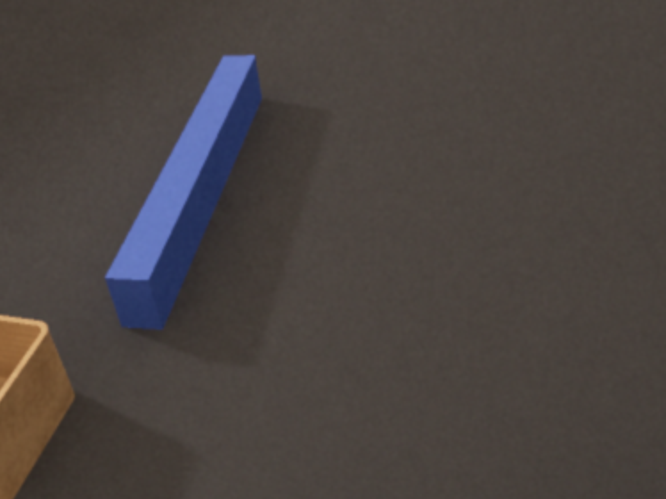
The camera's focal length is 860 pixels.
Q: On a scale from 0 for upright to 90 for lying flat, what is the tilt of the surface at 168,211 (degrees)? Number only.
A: 89
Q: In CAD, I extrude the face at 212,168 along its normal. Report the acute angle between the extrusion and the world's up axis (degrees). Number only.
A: 89
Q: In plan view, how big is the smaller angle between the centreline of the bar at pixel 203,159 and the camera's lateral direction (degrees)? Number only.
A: 81
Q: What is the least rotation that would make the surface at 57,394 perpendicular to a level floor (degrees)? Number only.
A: 0
